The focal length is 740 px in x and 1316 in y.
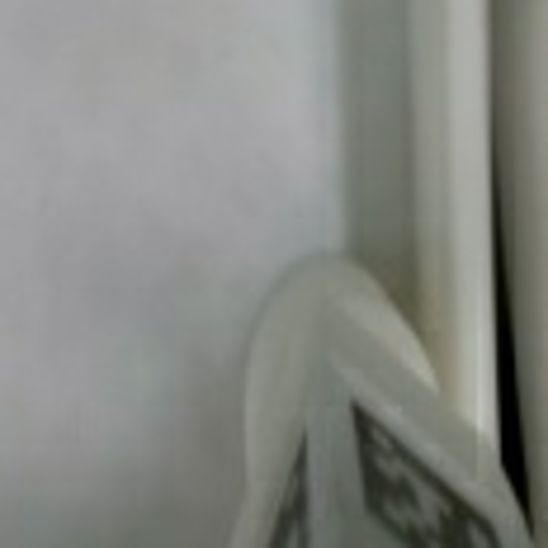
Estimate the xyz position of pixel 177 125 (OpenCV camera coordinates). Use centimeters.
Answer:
(-1.9, -1.6, 14.6)

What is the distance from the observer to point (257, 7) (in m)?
0.145

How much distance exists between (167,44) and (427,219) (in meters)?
0.055

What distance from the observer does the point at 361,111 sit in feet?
0.487

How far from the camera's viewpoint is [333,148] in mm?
149

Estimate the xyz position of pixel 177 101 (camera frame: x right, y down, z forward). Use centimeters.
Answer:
(-1.9, -1.9, 14.6)

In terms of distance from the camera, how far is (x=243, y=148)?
5.81 inches

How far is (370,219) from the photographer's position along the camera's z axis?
151mm

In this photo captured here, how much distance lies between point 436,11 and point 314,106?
27 millimetres

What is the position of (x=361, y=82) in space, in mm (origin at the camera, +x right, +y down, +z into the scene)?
(17, -22, 148)

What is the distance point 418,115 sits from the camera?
0.491 feet

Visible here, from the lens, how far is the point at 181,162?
0.147 meters

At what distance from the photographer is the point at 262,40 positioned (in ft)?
0.477

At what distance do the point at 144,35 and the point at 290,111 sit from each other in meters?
0.029

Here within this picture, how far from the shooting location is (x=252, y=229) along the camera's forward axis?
149 mm

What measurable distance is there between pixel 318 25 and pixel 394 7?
1.6 cm
